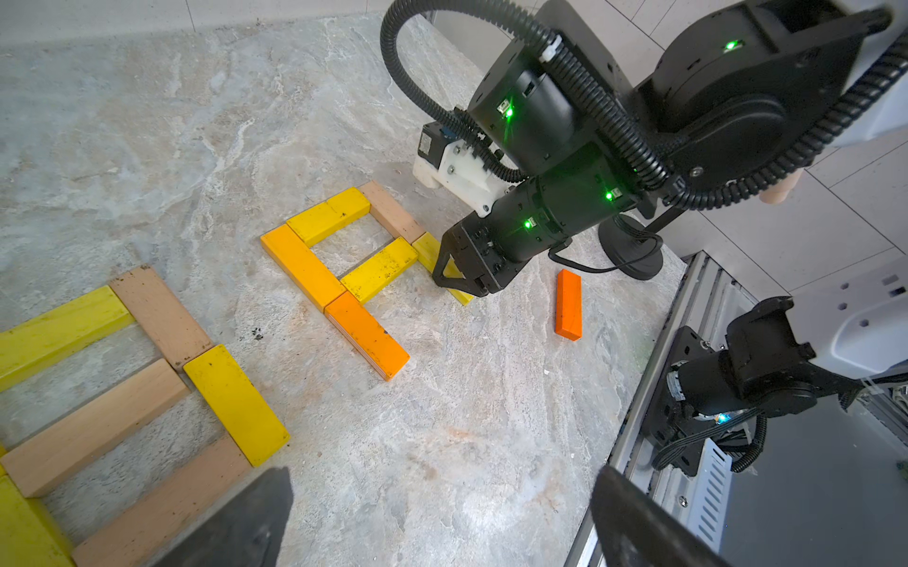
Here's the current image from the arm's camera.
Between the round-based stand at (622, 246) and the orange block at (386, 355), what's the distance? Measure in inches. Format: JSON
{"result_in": 16.3}
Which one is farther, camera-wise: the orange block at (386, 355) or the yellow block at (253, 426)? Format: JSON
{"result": "orange block"}
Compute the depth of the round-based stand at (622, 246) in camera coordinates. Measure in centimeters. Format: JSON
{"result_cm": 49.7}
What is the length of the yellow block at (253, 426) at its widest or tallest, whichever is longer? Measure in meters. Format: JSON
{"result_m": 0.090}
